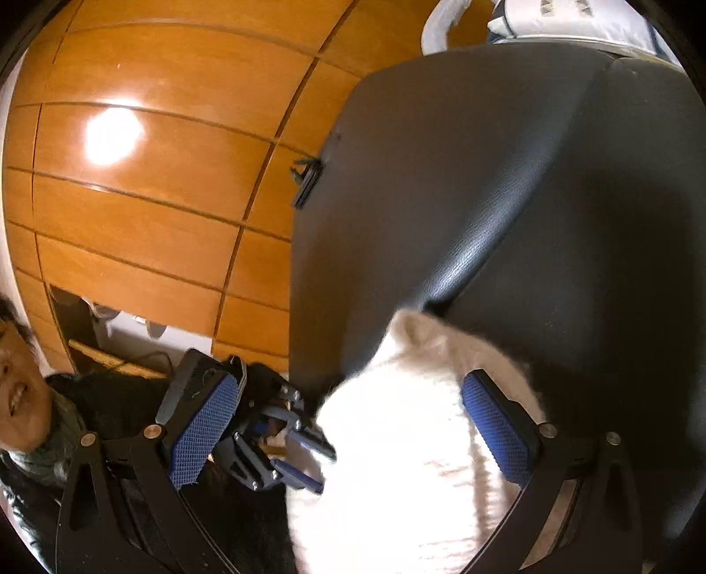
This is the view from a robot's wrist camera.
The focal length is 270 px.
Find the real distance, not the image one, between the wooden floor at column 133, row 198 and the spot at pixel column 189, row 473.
About 120.9 centimetres.
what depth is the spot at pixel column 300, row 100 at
About 80.2 centimetres.
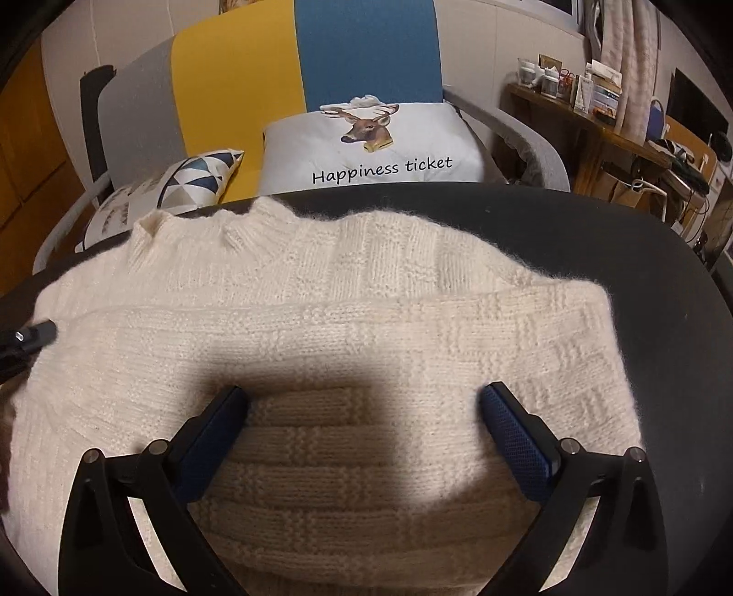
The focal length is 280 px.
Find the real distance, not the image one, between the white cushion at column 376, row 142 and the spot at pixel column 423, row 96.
About 30.6 centimetres.
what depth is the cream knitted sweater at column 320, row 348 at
About 11.7 centimetres.
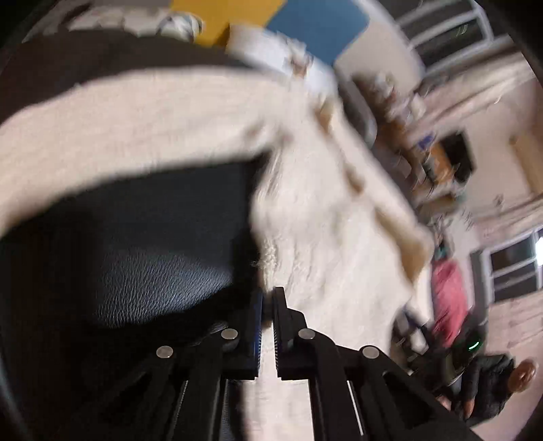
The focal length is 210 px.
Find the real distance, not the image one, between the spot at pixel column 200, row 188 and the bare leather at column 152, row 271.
About 7.2 centimetres.
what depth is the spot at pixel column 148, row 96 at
About 14.5 centimetres.
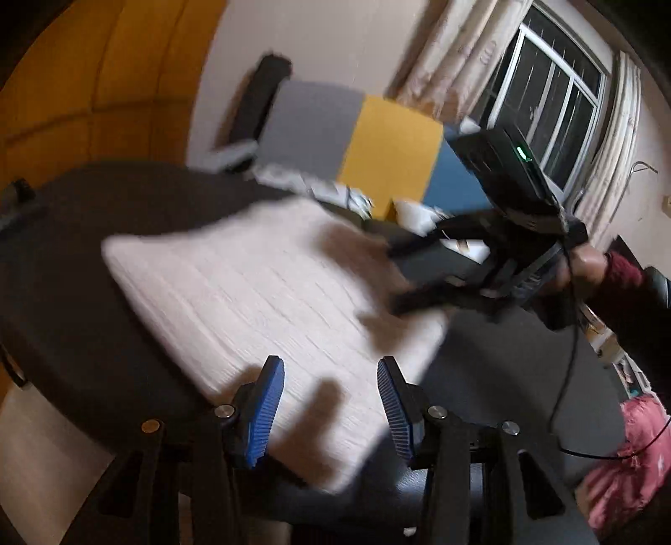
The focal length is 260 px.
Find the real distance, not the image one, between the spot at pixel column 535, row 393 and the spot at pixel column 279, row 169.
About 109.1 centimetres.
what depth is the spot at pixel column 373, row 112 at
About 92.5 centimetres.
